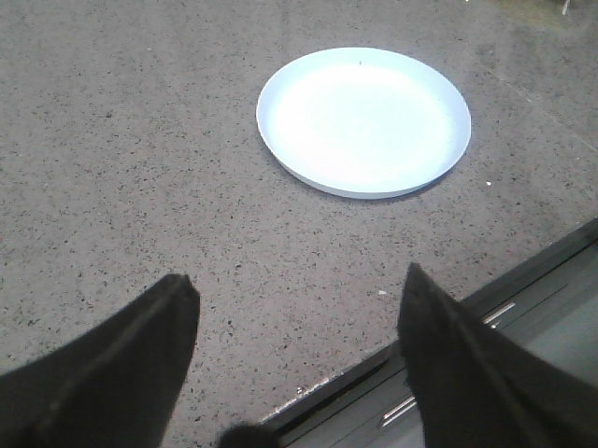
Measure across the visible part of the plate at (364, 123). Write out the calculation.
Real span ≈ 17.8 cm
Opposite edges: (258, 123), (470, 123)
Span in pixels = 470 − 258 = 212 px
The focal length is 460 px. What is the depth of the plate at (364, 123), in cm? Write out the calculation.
Depth = focal length × real span ÷ span in pixels = 460 × 17.8 ÷ 212 = 38.6 cm
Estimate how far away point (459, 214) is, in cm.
34.5
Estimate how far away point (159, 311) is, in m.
0.095
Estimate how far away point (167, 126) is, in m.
0.403
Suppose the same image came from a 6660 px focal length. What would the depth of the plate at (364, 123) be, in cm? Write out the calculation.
Depth = focal length × real span ÷ span in pixels = 6660 × 17.8 ÷ 212 = 559.2 cm
